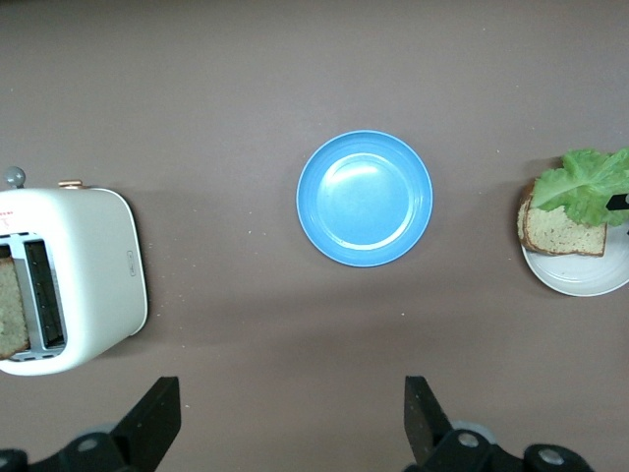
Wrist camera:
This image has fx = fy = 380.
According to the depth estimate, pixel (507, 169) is 573mm from the camera.
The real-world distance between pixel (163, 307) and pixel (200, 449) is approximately 247mm.
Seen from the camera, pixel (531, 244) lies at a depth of 542mm.
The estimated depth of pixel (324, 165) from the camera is 565mm.
